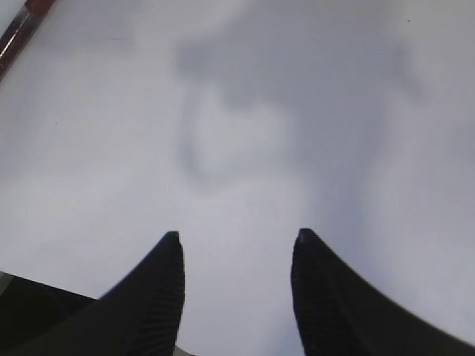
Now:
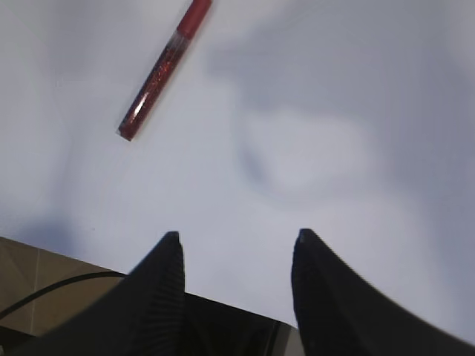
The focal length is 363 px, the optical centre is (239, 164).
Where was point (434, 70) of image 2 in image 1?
[279, 75]
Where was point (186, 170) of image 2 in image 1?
[35, 155]
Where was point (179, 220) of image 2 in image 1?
[27, 207]
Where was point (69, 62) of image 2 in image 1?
out of view
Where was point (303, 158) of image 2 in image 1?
[158, 150]
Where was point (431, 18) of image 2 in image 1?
[278, 25]
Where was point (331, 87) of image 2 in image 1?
[186, 81]
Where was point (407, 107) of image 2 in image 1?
[254, 108]
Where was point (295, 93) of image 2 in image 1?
[151, 84]
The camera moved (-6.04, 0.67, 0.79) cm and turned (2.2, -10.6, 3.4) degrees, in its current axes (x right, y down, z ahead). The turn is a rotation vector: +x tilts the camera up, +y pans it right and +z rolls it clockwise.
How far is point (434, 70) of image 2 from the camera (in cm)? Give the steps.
In image 1: (279, 75)
Lens distortion: small
Corrected for the turn = (279, 75) rotated by (-2.2, 10.6, -3.4) degrees = (343, 82)
Shift in x = 343 - 434 = -91 px
Pixels from centre = 343 - 239 = 104 px
Depth = (focal length × move right - pixels from centre × move ahead) / shift = (363 × (-6.04) - 104 × 0.79) / (-91) = (-2192.52 - 82.16) / (-91) = -2274.68 / (-91) = 25.0 cm
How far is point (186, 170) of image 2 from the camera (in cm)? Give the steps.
In image 1: (35, 155)
Lens distortion: small
Corrected for the turn = (35, 155) rotated by (-2.2, 10.6, -3.4) degrees = (116, 178)
Shift in x = 116 - 186 = -70 px
Pixels from centre = 116 - 239 = -123 px
Depth = (focal length × move right - pixels from centre × move ahead) / shift = (363 × (-6.04) - (-123) × 0.79) / (-70) = (-2192.52 - (-97.17)) / (-70) = -2095.35 / (-70) = 29.9 cm
